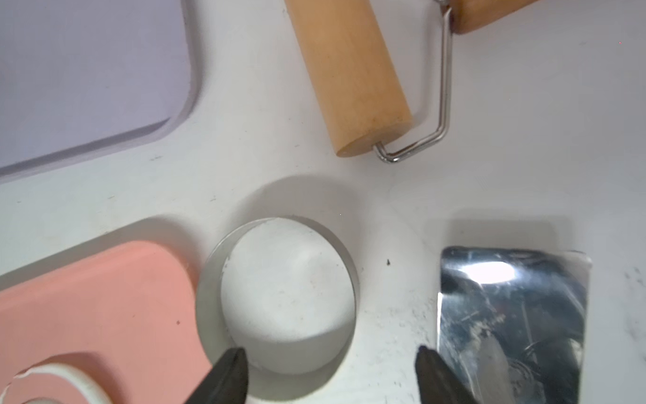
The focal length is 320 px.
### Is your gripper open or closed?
Open

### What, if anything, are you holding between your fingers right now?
Nothing

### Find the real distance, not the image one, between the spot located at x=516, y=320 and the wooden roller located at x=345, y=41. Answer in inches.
Somewhere around 5.7 in.

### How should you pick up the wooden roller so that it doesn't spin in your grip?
Grasp it by its handle rather than by the rolling cylinder.

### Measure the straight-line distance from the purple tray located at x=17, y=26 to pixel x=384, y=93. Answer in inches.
Estimated: 10.2 in.

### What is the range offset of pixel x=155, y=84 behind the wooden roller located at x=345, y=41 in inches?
2.2 in farther.

